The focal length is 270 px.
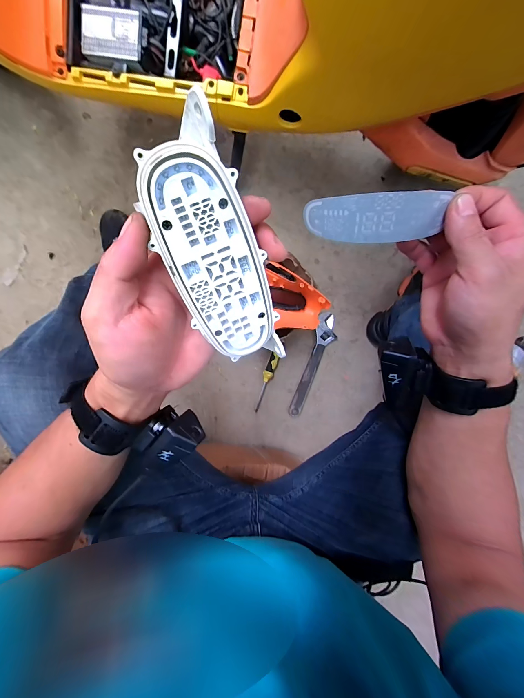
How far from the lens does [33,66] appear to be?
448 millimetres

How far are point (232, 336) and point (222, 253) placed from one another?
5.5 centimetres

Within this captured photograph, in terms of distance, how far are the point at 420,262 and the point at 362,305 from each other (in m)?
0.55

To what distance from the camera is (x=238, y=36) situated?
450 millimetres

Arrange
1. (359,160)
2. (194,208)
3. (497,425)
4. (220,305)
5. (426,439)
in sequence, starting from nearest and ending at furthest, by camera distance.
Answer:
(194,208), (220,305), (497,425), (426,439), (359,160)

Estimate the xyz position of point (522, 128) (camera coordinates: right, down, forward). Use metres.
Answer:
(0.430, -0.365, 0.450)

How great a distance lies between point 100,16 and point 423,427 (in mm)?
798

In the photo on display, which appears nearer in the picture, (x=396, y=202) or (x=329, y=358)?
(x=396, y=202)

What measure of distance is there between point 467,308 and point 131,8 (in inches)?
28.07

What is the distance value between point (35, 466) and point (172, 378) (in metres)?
0.14

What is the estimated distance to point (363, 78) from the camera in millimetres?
413

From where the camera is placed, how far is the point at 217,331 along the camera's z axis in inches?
7.08

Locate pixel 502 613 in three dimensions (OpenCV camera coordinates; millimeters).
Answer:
(185, 204, 210)

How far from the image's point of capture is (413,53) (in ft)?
1.22

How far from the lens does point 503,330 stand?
0.19 m

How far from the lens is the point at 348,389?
774mm

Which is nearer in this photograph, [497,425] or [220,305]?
[220,305]

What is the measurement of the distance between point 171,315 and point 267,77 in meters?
0.49

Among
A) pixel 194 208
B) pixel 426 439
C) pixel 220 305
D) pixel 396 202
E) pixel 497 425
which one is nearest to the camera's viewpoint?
pixel 194 208

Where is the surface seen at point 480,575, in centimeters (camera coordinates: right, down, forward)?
(19.4, 20.1, 24.1)

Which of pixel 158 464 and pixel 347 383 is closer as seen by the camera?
pixel 158 464

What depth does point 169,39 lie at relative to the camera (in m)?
0.46

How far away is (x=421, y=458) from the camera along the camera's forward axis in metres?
0.29
